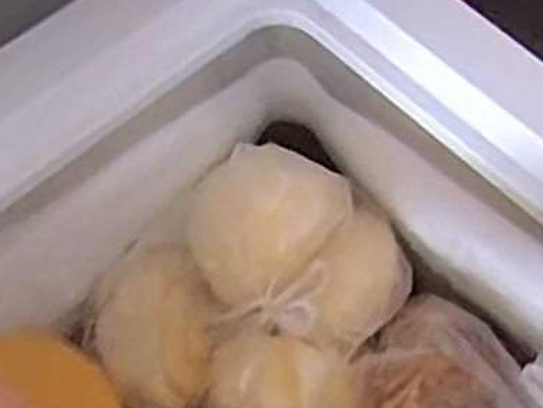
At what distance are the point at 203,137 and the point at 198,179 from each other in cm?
2.9

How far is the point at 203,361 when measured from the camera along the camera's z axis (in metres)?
0.595

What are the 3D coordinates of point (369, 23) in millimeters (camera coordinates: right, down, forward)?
(57, -105, 519)

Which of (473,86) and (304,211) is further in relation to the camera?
(304,211)

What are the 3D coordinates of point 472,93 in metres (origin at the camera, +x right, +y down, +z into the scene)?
(0.111, -0.061, 0.486)

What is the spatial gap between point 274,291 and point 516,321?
15.7cm

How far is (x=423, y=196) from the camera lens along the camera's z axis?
1.834 feet

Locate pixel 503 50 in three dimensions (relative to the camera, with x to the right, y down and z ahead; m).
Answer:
(0.130, -0.086, 0.490)

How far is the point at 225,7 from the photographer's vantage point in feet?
1.841

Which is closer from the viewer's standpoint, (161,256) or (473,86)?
(473,86)

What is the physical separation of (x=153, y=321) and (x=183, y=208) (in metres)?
0.080

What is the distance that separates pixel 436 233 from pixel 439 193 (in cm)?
3.6

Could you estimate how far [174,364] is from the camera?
0.594m

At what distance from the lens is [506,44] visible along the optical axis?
0.493m

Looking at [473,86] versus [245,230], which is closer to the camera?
[473,86]

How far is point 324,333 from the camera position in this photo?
569 millimetres

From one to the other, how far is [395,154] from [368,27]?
0.085 meters

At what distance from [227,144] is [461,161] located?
178 millimetres

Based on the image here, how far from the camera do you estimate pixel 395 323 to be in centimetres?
58.5

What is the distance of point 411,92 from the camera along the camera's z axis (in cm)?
50.7

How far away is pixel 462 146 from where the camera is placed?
0.493m
